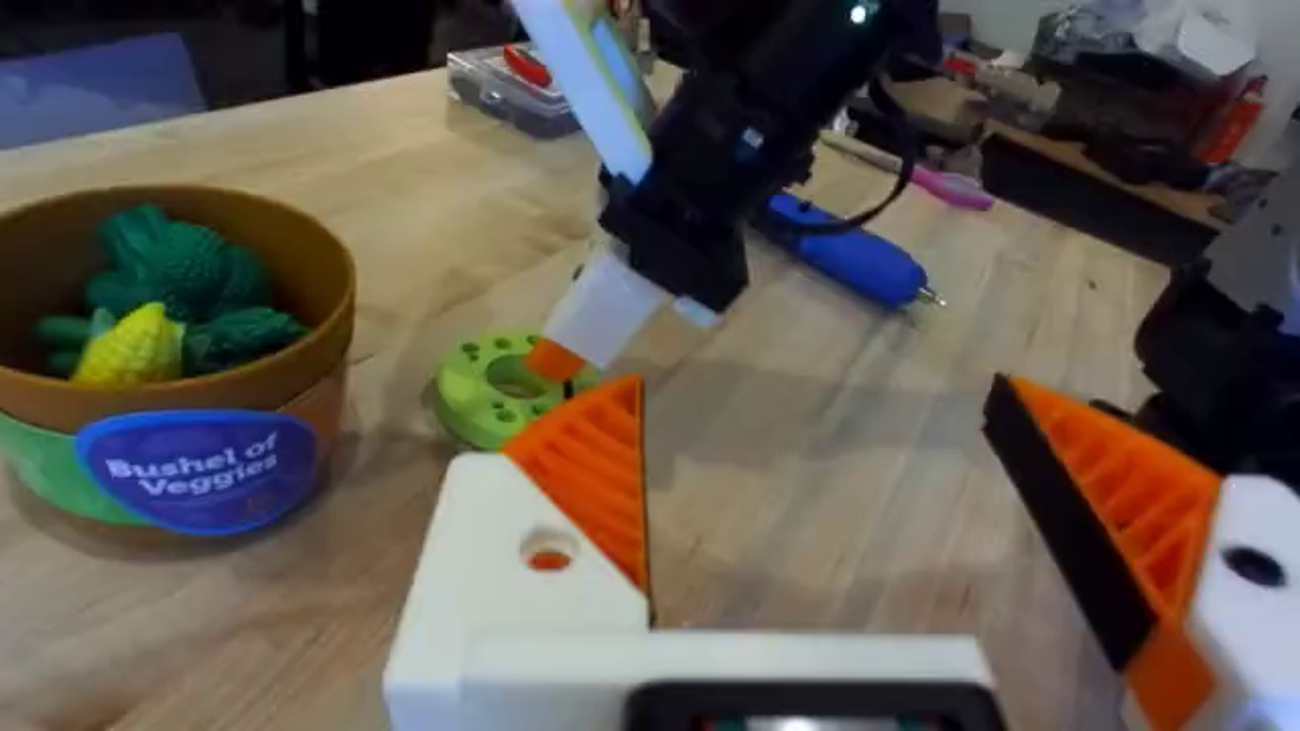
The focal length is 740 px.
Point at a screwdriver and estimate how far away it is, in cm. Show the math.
Location: (856, 254)
Edge pixels: (837, 282), (865, 232)
Size in the image = √((865 − 837)² + (282 − 232)²) = 57 px
Real size ≈ 4.5 cm
Distance = focal length × real size / size in the image = 740 × 4.5 / 57 = 58.4 cm
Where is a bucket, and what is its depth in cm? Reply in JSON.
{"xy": [187, 455], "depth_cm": 25.6}
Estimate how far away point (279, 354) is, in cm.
25.6
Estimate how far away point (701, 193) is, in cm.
28.2
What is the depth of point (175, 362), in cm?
25.1
